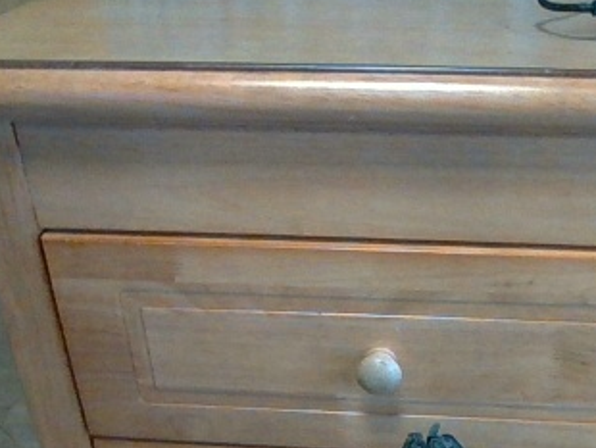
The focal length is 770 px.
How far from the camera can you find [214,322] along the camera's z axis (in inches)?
17.11

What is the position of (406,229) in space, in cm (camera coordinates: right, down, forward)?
(5.6, 0.3, 39.4)

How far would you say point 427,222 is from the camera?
0.389 metres

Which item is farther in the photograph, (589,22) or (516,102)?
(589,22)

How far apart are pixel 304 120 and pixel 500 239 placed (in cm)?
11.8

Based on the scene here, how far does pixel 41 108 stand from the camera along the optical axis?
0.379m

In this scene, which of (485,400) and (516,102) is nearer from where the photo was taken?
(516,102)

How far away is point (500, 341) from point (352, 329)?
82 mm

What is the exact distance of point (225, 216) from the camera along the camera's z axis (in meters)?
0.406

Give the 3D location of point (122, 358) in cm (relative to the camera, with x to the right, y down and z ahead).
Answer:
(-10.4, 8.1, 45.8)

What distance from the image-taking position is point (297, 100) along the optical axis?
357mm

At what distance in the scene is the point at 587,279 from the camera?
388mm

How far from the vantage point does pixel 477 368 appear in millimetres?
424

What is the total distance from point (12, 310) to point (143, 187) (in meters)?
0.120

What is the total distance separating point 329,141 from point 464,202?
0.242 ft

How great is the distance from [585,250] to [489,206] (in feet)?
0.188

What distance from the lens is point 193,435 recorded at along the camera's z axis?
1.574ft

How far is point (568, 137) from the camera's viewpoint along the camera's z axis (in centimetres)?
35.7

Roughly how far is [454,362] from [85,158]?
0.226 meters

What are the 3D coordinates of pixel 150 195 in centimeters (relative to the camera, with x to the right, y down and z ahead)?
(-7.6, -1.4, 40.5)
